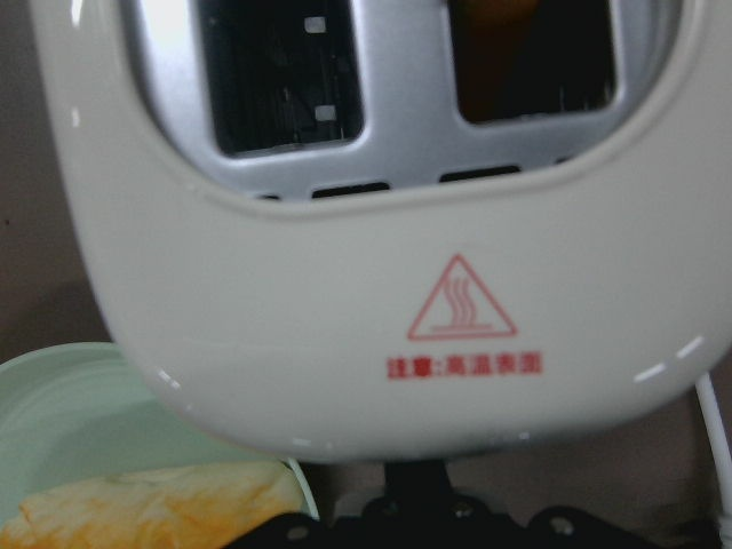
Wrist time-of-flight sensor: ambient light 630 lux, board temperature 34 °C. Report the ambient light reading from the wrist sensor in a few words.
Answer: 630 lux
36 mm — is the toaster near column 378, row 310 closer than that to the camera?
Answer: nope
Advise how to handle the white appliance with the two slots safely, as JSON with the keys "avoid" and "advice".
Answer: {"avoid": "touching the metal top or the slots", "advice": "treat the surface as hot and let it cool before moving it by its outer sides"}
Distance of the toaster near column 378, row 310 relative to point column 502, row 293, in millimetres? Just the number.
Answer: 21
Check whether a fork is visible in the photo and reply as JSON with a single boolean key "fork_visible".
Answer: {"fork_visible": false}
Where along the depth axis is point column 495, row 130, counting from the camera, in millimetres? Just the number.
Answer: 90
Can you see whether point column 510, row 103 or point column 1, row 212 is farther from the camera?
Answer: point column 1, row 212
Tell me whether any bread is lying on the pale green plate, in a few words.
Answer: Yes, there is.
